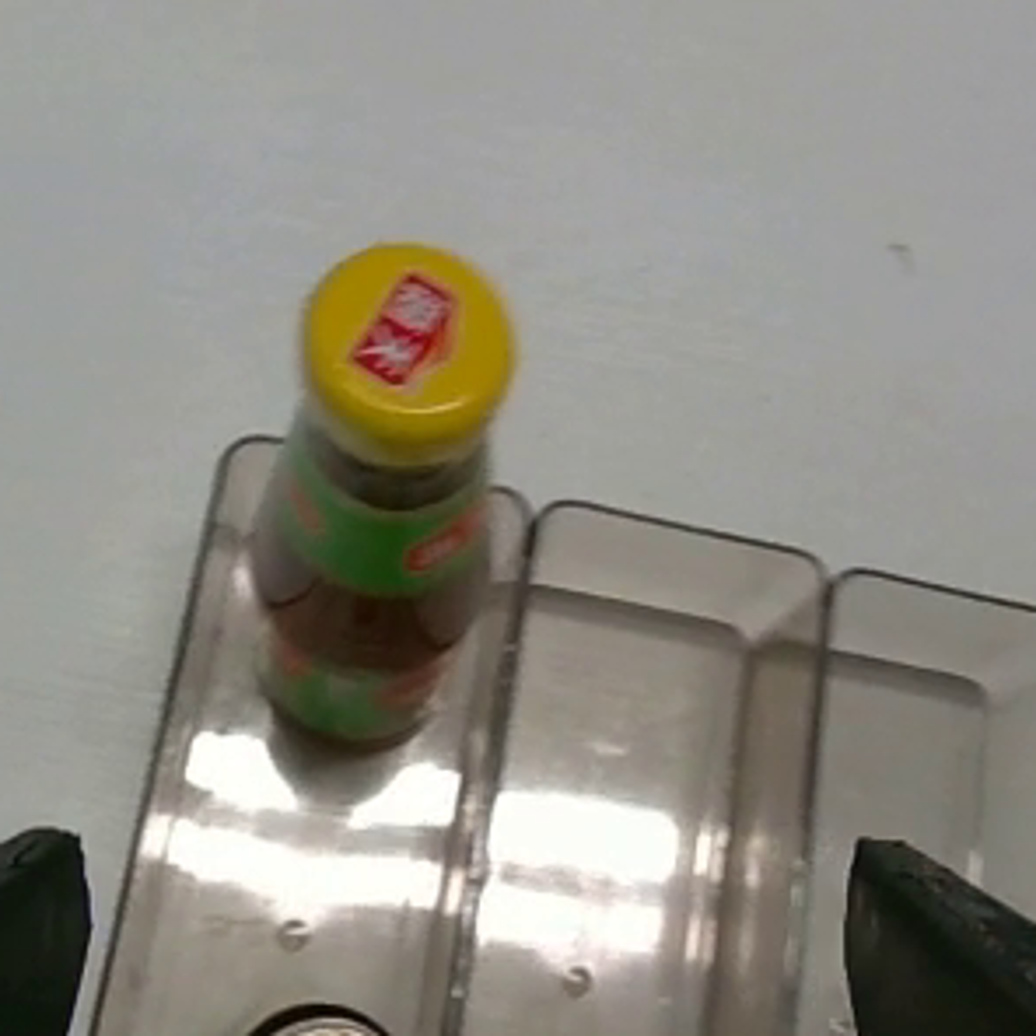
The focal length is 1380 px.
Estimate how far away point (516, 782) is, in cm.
39.1
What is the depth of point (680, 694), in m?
0.405
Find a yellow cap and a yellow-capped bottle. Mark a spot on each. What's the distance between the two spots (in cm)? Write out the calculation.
Yellow cap: pixel (407, 330), depth ≈ 20.6 cm
Yellow-capped bottle: pixel (369, 558), depth ≈ 25.0 cm
Difference across the image ≈ 3.1 cm
Depth difference = 25.0 − 20.6 = 4.4 cm
Straight-line distance = √(difference across the image² + depth difference²) = √(3.1² + 4.4²) = 5.4 cm
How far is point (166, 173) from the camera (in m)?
0.415
